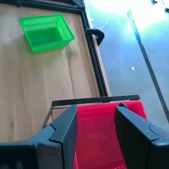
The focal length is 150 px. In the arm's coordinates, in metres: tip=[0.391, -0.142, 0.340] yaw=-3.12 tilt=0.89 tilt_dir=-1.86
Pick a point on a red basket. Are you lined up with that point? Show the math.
Red basket: at (96, 136)
Where the gripper would land, going straight down: (40, 149)
Offset right in the picture ≈ 0.095 m
Offset up in the picture ≈ 0.017 m
Picture right, in the arm's axes = (cos(yaw), sin(yaw)) = (cos(-3.12), sin(-3.12)) = (-1.000, -0.022)
Picture up, in the arm's axes = (-sin(yaw), cos(yaw)) = (0.022, -1.000)
Move = offset right · picture right + offset up · picture up = 0.095 · (-1.000, -0.022) + 0.017 · (0.022, -1.000) = (-0.095, -0.019) m
Target = tip + move = (0.391, -0.142) + (-0.095, -0.019) = (0.296, -0.161) m
Distance to move = √((-0.095)² + (-0.019)²) = 0.097 m
Lined up (within 0.02 m)? 0.097 ≥ 0.02, so no
